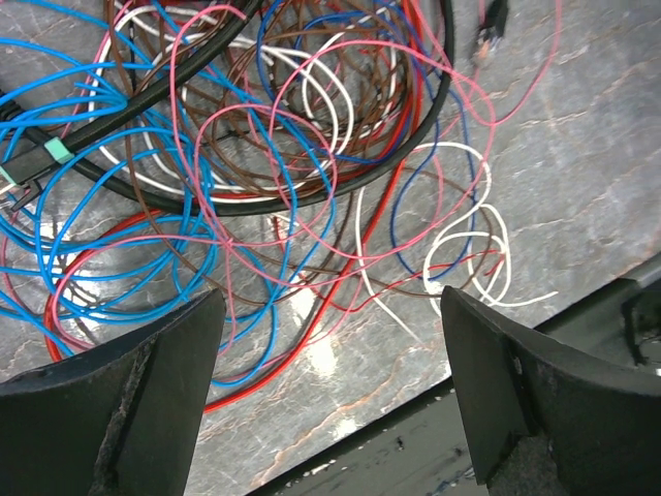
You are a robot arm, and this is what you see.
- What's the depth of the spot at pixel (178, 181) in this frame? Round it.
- About 19 centimeters.
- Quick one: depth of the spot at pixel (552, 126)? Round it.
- About 28 centimeters.
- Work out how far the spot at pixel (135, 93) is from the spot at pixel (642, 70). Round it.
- About 37 centimeters.
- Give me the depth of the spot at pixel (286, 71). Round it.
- About 20 centimeters.
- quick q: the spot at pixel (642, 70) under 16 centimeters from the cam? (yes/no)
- No.
